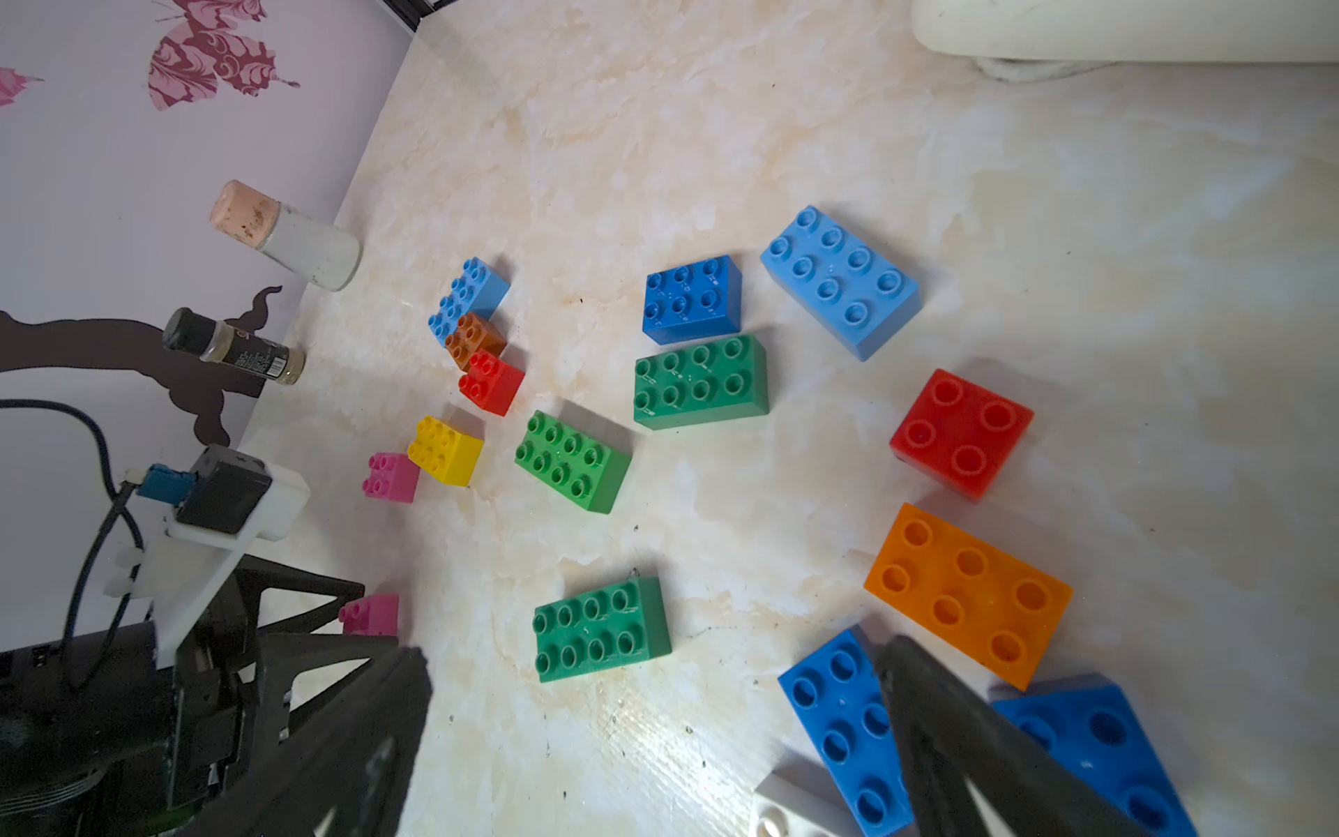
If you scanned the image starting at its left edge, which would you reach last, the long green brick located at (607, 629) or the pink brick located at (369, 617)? The long green brick
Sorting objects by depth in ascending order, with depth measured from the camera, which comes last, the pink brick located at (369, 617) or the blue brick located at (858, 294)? The pink brick
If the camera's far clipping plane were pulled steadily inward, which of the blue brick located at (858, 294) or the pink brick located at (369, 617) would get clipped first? The pink brick
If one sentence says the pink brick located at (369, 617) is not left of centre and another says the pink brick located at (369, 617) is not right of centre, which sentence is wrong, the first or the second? The first
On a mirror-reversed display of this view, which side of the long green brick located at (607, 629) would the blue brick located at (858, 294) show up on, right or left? Left
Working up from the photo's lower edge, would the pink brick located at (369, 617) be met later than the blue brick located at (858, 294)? No
